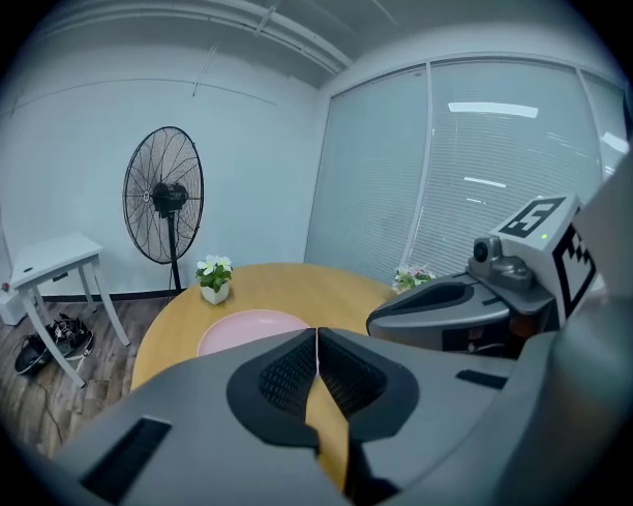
I'd like to know the distance between the spot at pixel column 441, row 196 and the plate @ column 248, row 330. Reply in plain English.
Straight line: 44.7 inches.
Depth reading at the plate @ column 248, row 330? Reply in plain English.
Approximately 13.7 inches.
Could you estimate how far the spot at pixel column 277, row 205 is from the camera? Reply in plain English.
60.0 inches, roughly.
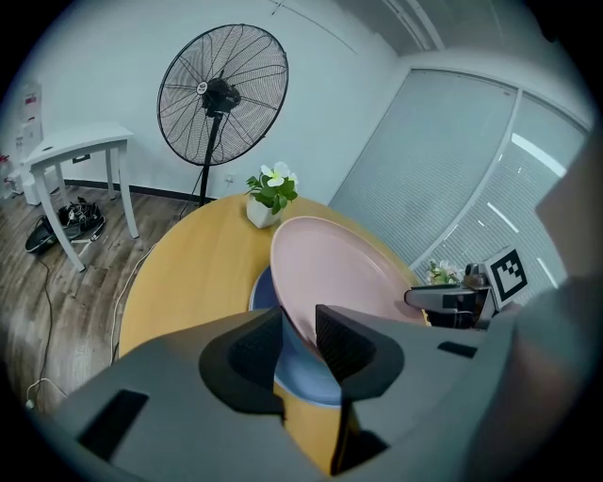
I'd like to know the distance between the spot at pixel column 313, row 239 and the spot at pixel column 365, row 178. Reply in plain English.
Straight line: 53.3 inches.
Depth reading at the spot at pixel column 220, row 249? Reply in plain English.
Approximately 9.4 inches.
Could you estimate how far the spot at pixel column 313, row 239 is from the camera? Reply in plain English.
7.2 inches, roughly.
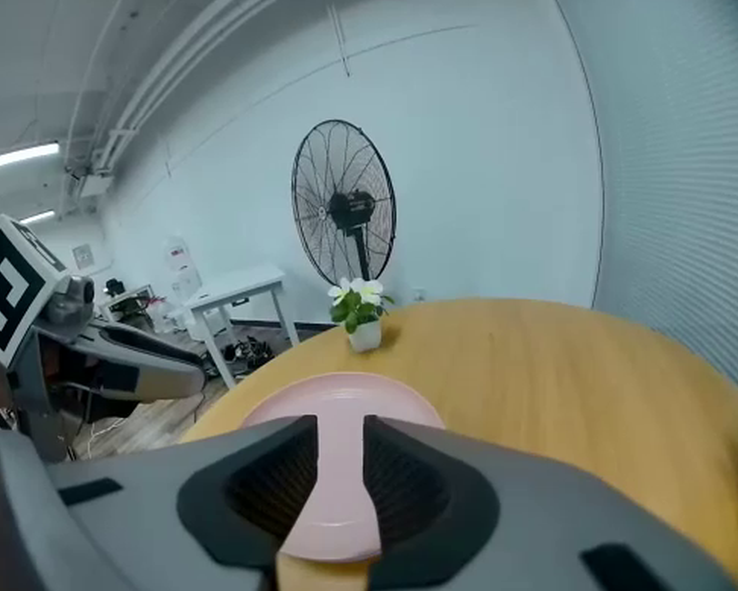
I'd like to know the distance between the plate @ column 337, row 403 and the spot at pixel column 410, row 175. Reply in plain English.
Straight line: 56.1 inches.
Depth reading at the spot at pixel column 252, row 462? Reply in plain English.
Approximately 2.2 inches.
Could you estimate how far the plate @ column 337, row 403 is from the camera? Reply in plain English.
12.6 inches, roughly.
